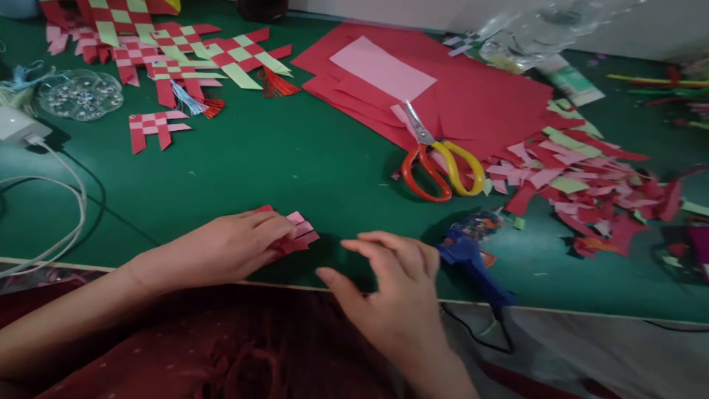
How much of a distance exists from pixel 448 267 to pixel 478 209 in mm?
115

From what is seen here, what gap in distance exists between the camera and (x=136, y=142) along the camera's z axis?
21.6 cm

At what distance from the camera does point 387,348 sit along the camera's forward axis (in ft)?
0.71

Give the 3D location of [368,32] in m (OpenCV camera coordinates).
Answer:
(0.025, -0.372, 0.389)

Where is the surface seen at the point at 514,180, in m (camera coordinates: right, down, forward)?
(0.210, -0.040, 0.424)

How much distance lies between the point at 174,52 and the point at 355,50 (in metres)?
0.29

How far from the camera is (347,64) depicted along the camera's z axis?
0.36m

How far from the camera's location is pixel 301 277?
0.27m

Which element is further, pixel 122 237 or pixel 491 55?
pixel 491 55

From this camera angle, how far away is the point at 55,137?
0.572ft

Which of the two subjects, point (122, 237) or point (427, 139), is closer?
point (122, 237)

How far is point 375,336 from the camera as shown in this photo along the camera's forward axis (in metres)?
0.22

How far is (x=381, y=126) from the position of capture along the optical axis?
0.36 metres

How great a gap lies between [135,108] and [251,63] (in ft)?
0.63

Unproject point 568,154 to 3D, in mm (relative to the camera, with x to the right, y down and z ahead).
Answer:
(285, -90, 449)

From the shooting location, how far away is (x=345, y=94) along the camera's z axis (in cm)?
34.7

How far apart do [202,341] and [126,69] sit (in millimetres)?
439

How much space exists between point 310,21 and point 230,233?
46.6 centimetres

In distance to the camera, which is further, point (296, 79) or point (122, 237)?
point (296, 79)

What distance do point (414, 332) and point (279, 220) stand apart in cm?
15.3

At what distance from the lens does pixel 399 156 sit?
0.36 metres
